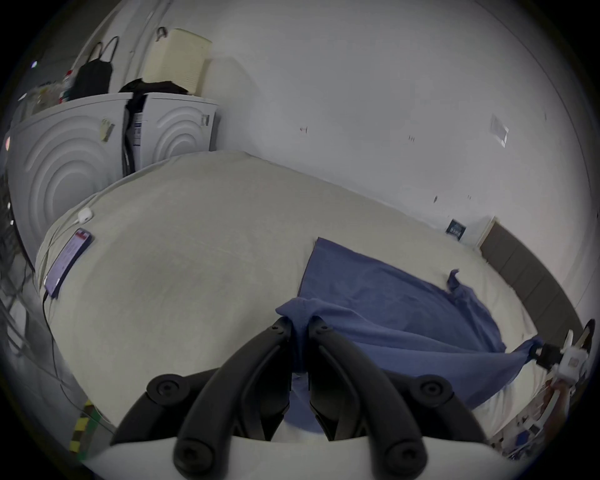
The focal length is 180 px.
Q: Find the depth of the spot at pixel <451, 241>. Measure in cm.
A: 84.2 centimetres.
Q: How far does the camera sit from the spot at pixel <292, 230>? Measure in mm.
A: 417 millimetres.
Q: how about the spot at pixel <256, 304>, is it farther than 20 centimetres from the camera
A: Yes.
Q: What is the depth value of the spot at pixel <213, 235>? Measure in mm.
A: 324 millimetres.
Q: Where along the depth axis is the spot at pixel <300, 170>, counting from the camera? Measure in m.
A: 1.098 metres.
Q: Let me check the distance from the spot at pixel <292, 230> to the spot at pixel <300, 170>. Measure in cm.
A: 80.7 centimetres.
